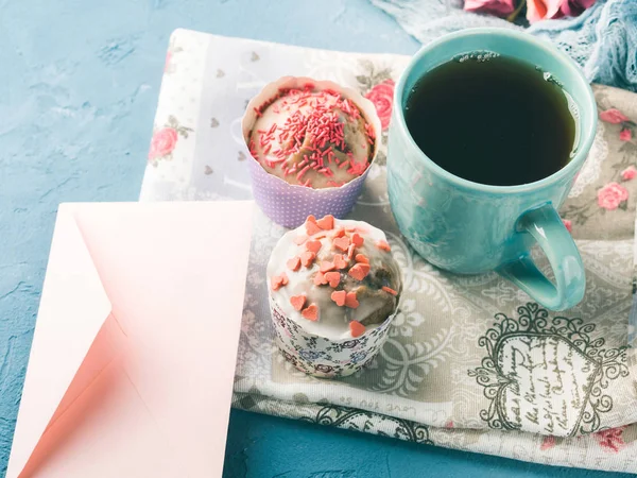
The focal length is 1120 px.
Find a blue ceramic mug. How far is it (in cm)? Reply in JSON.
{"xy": [481, 207], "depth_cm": 47.3}
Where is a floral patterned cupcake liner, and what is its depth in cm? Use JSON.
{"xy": [324, 347], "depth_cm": 48.6}
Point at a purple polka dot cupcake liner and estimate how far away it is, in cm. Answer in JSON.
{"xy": [303, 197], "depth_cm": 52.6}
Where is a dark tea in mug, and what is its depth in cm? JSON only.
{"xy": [492, 120], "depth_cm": 51.2}
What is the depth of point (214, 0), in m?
0.640
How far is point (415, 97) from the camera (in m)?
0.507
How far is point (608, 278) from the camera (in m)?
0.546
